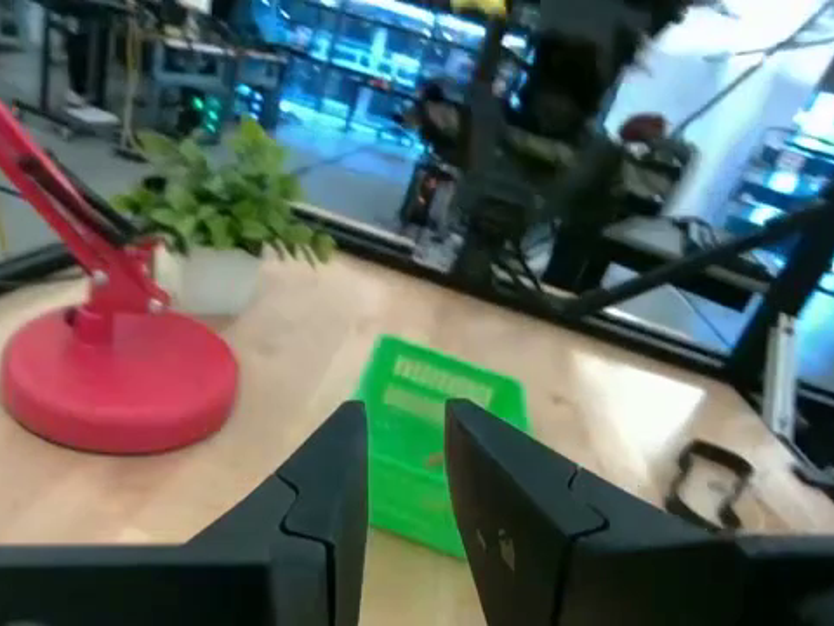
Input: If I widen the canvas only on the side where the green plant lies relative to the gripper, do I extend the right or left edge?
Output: Left
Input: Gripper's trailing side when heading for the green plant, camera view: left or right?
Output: Right
